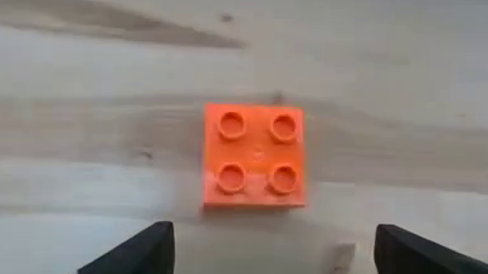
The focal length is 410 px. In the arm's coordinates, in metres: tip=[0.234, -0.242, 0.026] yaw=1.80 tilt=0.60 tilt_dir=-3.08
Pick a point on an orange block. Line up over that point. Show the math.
Orange block: pixel (255, 158)
Going straight down, the gripper lands at: (260, 243)
Offset right in the image ≈ -0.005 m
Offset up in the image ≈ 0.025 m
Image right, in the arm's axes = (cos(yaw), sin(yaw)) = (cos(1.80), sin(1.80)) = (-0.227, 0.974)
Image up, in the arm's axes = (-sin(yaw), cos(yaw)) = (-0.974, -0.227)
Move = offset right × image right + offset up × image up = -0.005 × (-0.227, 0.974) + 0.025 × (-0.974, -0.227) = (-0.023, -0.011) m
Target = tip + move = (0.234, -0.242) + (-0.023, -0.011) = (0.211, -0.253) m
Length of the move = √((-0.023)² + (-0.011)²) = 0.025 m
Lined up before moving (within 0.02 m)? 0.025 ≥ 0.02, so no
